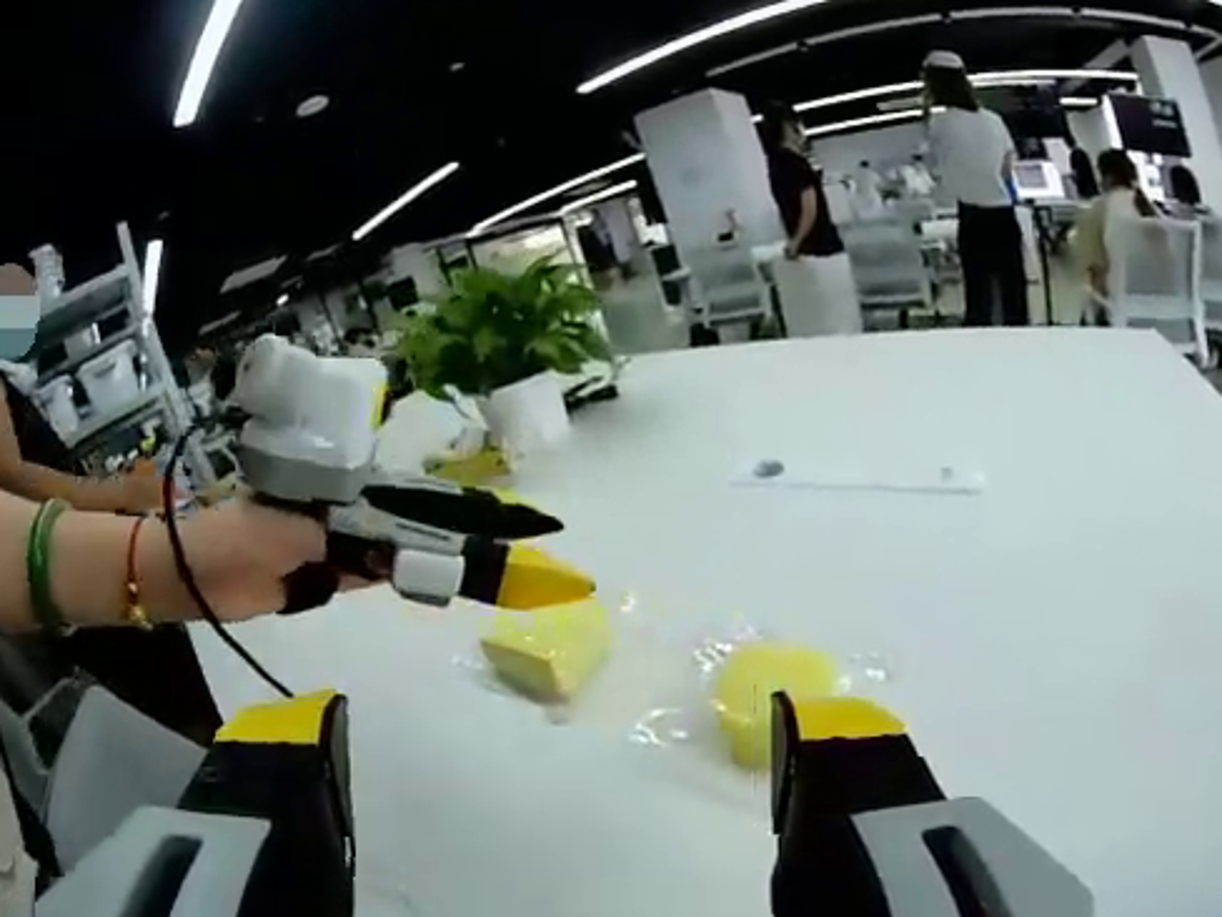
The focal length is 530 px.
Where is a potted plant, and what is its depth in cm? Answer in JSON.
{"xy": [497, 339], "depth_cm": 76.3}
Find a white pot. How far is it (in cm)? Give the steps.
Location: (524, 414)
Edge pixels: (492, 430), (562, 403)
Size in pixels = √((562 − 492)² + (430 − 403)²) = 75 px
Actual size ≈ 12.9 cm
Distance from the camera = focal length × actual size / size in pixels = 530 × 12.9 / 75 = 91.2 cm
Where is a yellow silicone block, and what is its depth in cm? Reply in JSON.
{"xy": [552, 650], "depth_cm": 37.1}
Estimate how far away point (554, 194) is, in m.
4.998
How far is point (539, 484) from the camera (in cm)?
77.8
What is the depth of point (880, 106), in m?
4.079
